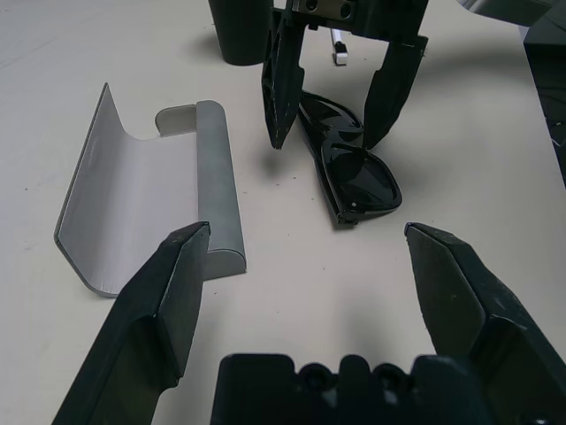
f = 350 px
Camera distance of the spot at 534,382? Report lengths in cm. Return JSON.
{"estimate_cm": 6.7}
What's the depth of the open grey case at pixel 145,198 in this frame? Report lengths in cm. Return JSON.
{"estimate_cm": 24.4}
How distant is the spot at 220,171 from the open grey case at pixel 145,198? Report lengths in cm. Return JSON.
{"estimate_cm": 6.4}
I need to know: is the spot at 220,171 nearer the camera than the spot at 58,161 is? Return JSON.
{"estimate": true}
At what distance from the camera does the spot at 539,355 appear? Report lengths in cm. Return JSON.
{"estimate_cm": 6.6}
